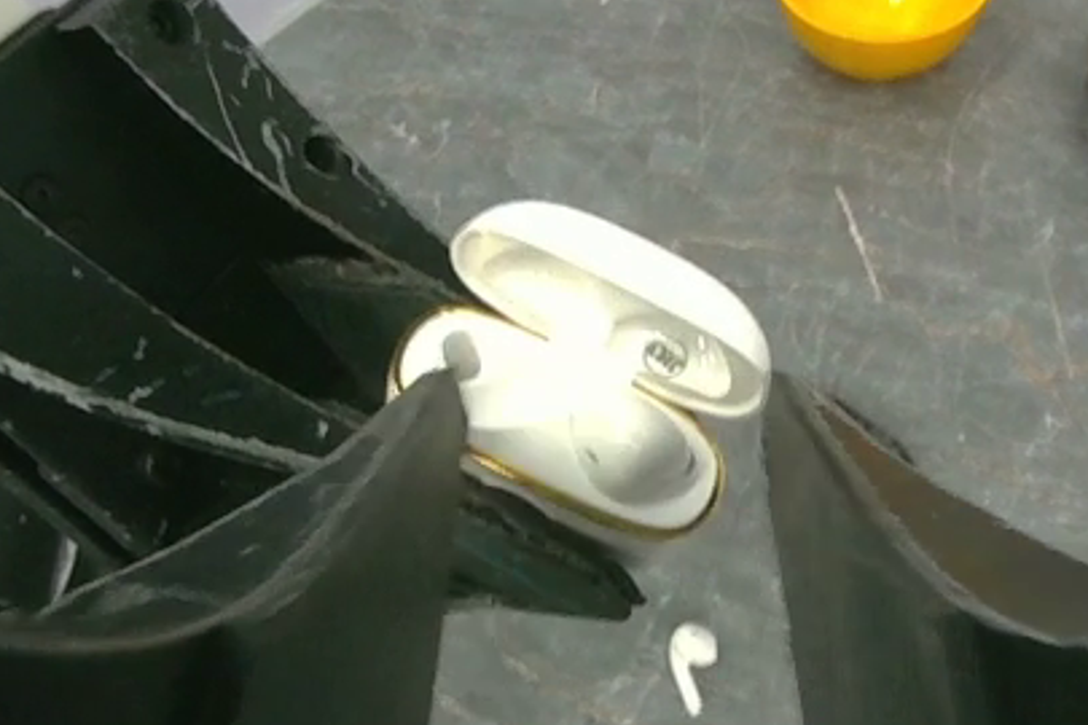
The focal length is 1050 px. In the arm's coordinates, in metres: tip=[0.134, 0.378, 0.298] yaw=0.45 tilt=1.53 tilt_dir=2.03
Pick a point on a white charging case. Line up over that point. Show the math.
White charging case: pixel (605, 342)
Where the gripper would land: (620, 424)
Gap right in the image ≈ -0.003 m
Gap up in the image ≈ 0.015 m
Image right, in the arm's axes = (cos(yaw), sin(yaw)) = (cos(0.45), sin(0.45)) = (0.900, 0.435)
Image up, in the arm's axes = (-sin(yaw), cos(yaw)) = (-0.435, 0.900)
Move = gap right · image right + gap up · image up = -0.003 · (0.900, 0.435) + 0.015 · (-0.435, 0.900) = (-0.009, 0.012) m
Target = tip + move = (0.134, 0.378) + (-0.009, 0.012) = (0.125, 0.390) m
Length of the move = √((-0.009)² + 0.012²) = 0.015 m
Already lined up (within 0.02 m)? 0.015 < 0.02, so yes
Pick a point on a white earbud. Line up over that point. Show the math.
White earbud: pixel (694, 651)
Where the gripper would land: (620, 424)
Gap right in the image ≈ -0.010 m (measured parallel to the ground, though from here the point appears right of the landing spot)
Gap up in the image ≈ 0.048 m (measured parallel to the ground, though from here the point appears below the landing spot)
Image right, in the arm's axes = (cos(yaw), sin(yaw)) = (cos(0.45), sin(0.45)) = (0.900, 0.435)
Image up, in the arm's axes = (-sin(yaw), cos(yaw)) = (-0.435, 0.900)
Move = gap right · image right + gap up · image up = -0.010 · (0.900, 0.435) + 0.048 · (-0.435, 0.900) = (-0.030, 0.039) m
Target = tip + move = (0.134, 0.378) + (-0.030, 0.039) = (0.104, 0.417) m
Length of the move = √((-0.030)² + 0.039²) = 0.049 m
Already lined up (within 0.02 m)? 0.049 ≥ 0.02, so no
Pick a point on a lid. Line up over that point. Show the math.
Lid: pixel (557, 269)
Where the gripper would land: (620, 424)
Gap right in the image ≈ -0.009 m
Gap up in the image ≈ 0.021 m
Image right, in the arm's axes = (cos(yaw), sin(yaw)) = (cos(0.45), sin(0.45)) = (0.900, 0.435)
Image up, in the arm's axes = (-sin(yaw), cos(yaw)) = (-0.435, 0.900)
Move = gap right · image right + gap up · image up = -0.009 · (0.900, 0.435) + 0.021 · (-0.435, 0.900) = (-0.017, 0.015) m
Target = tip + move = (0.134, 0.378) + (-0.017, 0.015) = (0.117, 0.393) m
Length of the move = √((-0.017)² + 0.015²) = 0.023 m
Already lined up (within 0.02 m)? 0.023 ≥ 0.02, so no
